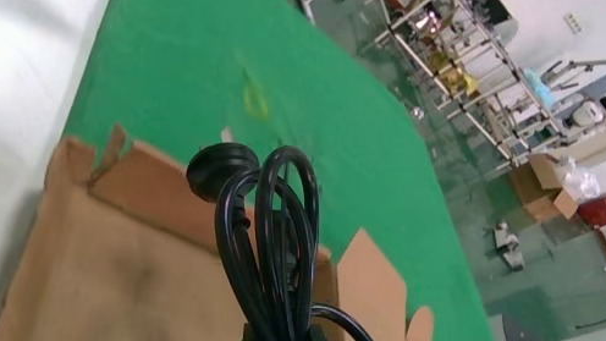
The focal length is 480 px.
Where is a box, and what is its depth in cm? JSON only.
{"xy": [545, 201], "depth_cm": 474.0}
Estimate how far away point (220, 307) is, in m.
0.324
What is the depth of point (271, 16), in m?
0.654
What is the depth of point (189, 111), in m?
0.415
